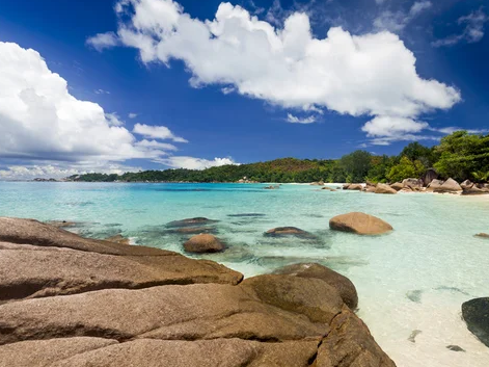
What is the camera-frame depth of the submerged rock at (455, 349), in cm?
479.9
